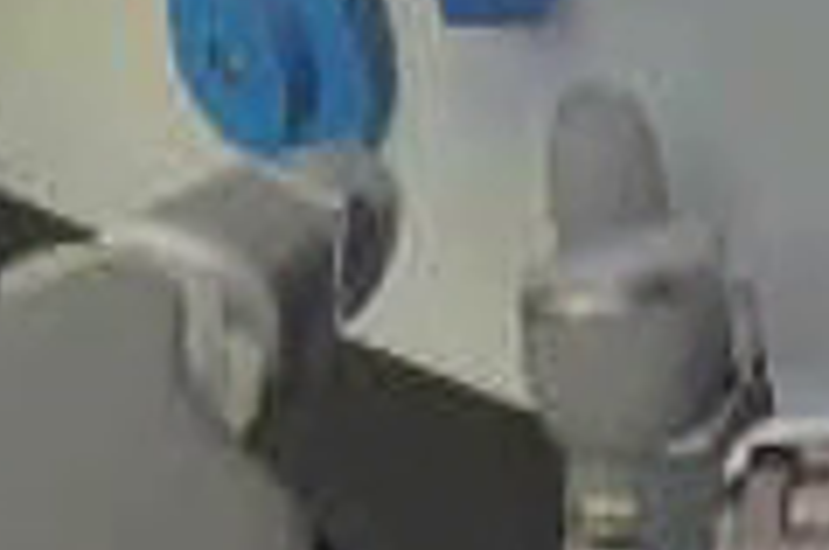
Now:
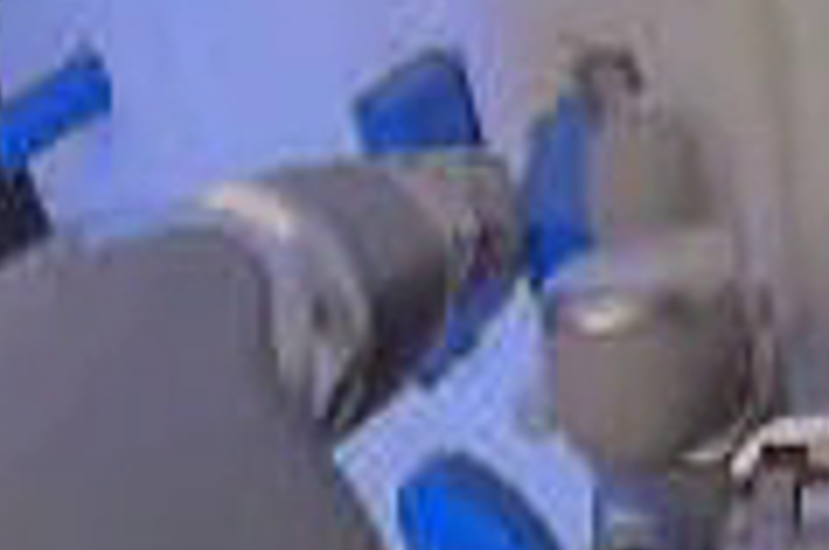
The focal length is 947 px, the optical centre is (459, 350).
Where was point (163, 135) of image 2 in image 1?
out of view
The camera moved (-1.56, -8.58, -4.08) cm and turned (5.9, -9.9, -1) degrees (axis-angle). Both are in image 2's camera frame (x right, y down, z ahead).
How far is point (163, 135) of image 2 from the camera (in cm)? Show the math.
Same point in image 1: out of view, so can't triangulate
Depth ≈ 25.8 cm
